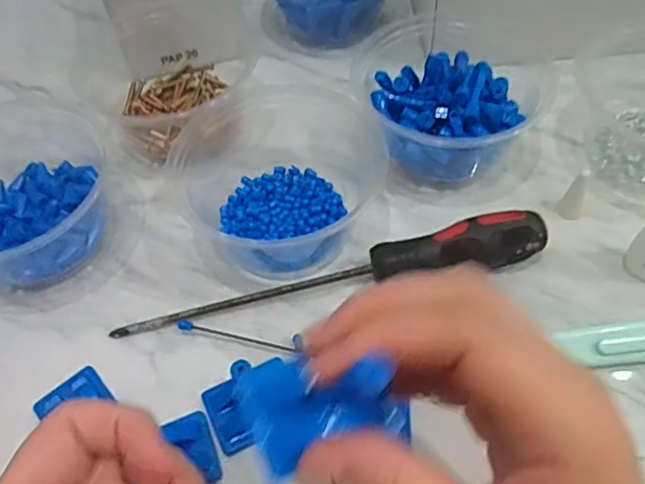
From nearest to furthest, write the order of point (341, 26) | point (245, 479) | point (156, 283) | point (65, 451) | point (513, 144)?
1. point (65, 451)
2. point (245, 479)
3. point (156, 283)
4. point (513, 144)
5. point (341, 26)

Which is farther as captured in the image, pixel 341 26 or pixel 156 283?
pixel 341 26

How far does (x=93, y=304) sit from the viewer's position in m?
0.35

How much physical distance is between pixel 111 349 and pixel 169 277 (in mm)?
52

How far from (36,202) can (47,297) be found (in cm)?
5.9

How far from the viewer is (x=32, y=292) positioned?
35.8cm

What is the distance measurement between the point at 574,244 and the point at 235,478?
226 millimetres

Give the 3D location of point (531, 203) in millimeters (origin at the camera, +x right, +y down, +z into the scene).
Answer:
(127, -23, 374)

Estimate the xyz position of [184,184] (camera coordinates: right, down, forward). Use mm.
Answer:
(-89, -37, 392)

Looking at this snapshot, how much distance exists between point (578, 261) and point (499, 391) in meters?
0.21

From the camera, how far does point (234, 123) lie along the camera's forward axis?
1.331 feet

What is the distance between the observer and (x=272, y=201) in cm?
37.3

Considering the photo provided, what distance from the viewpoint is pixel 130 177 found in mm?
402

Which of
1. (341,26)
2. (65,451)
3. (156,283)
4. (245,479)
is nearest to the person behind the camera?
(65,451)

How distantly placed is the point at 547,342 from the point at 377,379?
0.06 m

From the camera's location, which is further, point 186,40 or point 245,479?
point 186,40

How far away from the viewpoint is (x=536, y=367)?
0.560 ft

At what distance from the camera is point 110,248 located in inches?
14.70

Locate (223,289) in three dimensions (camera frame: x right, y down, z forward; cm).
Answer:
(-5.7, 2.7, 35.2)

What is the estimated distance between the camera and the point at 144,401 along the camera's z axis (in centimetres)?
32.4

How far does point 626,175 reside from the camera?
1.237ft

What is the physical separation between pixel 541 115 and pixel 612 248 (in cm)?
11.1

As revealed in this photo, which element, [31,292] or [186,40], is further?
[186,40]
